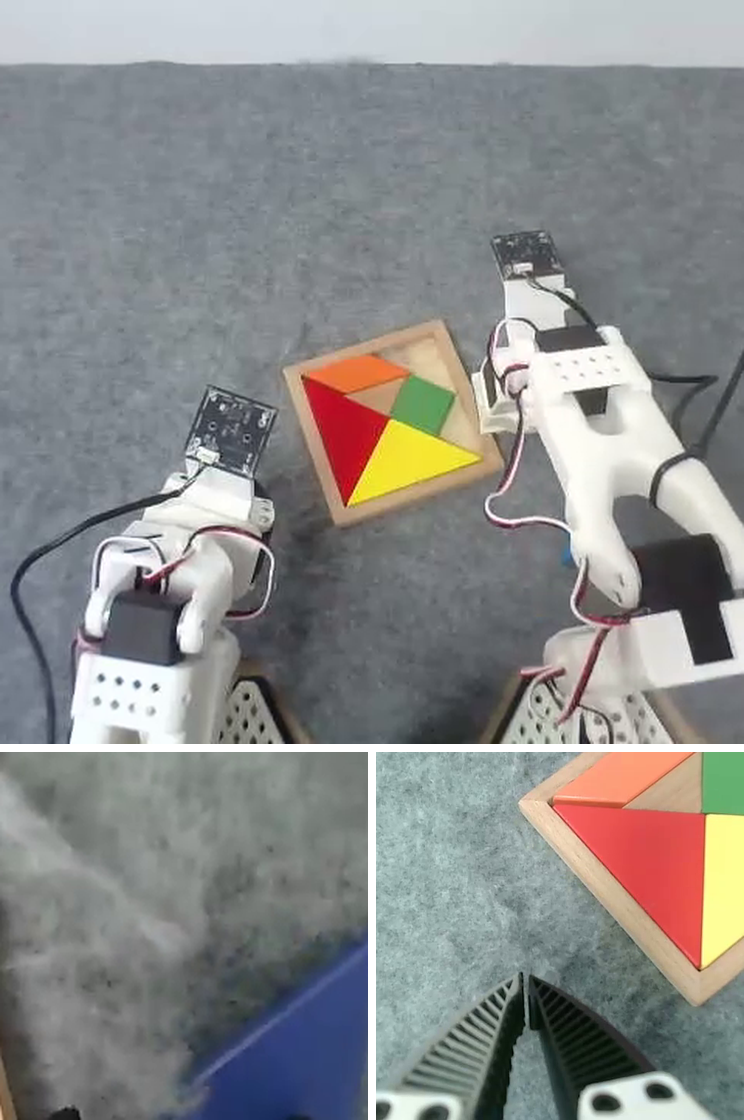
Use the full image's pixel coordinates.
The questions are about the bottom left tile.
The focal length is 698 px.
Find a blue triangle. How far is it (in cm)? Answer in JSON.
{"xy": [297, 1072], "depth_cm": 12.6}
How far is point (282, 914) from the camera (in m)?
0.122
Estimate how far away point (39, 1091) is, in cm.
13.3
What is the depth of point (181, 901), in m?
0.122
